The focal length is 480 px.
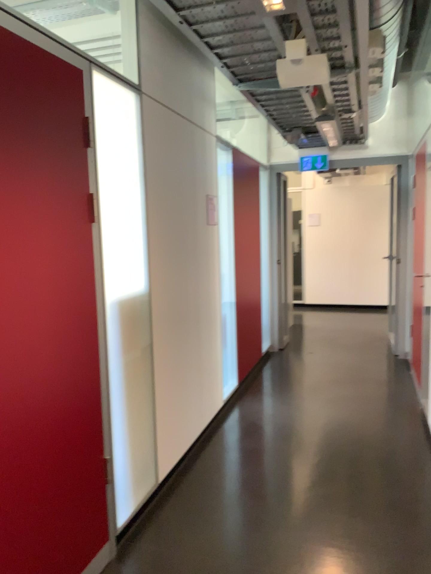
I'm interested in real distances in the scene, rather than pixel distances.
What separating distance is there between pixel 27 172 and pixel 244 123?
133 inches

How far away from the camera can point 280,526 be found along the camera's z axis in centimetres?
235

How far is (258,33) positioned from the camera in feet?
7.05

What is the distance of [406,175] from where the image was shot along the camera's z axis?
4645mm

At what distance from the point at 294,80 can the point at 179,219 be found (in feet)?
3.31

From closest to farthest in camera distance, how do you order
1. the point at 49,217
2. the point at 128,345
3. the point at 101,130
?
1. the point at 49,217
2. the point at 101,130
3. the point at 128,345

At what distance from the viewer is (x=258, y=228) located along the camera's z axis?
4973 millimetres

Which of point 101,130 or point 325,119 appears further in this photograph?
point 325,119

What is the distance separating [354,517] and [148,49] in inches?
102

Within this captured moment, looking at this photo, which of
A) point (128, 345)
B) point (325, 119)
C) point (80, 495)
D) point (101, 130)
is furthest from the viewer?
point (325, 119)

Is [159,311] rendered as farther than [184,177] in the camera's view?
No

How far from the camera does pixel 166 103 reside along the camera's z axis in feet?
8.91

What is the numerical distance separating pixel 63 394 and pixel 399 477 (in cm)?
202

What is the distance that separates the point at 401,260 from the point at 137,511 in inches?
145

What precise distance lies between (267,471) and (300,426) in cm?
71

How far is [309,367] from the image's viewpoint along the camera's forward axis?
4977 mm

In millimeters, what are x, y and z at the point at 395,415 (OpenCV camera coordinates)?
(1371, 995, 3707)

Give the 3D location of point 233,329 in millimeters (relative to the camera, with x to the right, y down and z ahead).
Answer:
(147, 382, 4160)

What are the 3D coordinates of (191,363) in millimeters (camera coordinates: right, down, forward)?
(-167, 508, 3145)

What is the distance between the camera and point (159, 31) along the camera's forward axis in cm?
263

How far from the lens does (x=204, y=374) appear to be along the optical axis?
3416mm

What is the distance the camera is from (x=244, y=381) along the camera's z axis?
15.0ft

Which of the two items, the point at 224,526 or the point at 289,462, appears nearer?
the point at 224,526
